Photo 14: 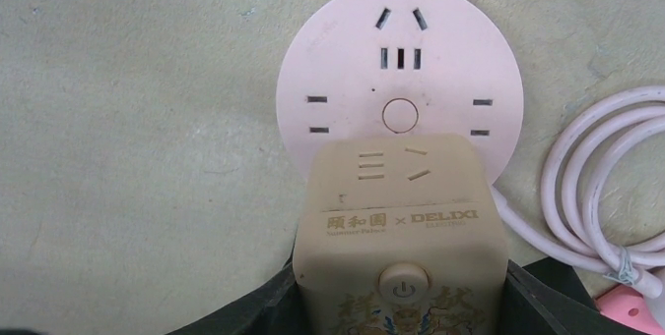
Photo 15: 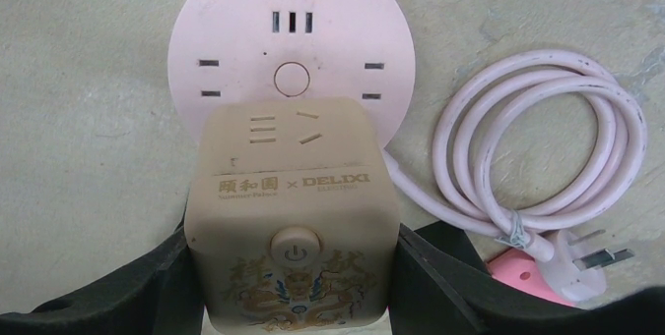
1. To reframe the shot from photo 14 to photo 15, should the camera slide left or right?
right
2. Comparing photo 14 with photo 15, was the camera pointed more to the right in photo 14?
no
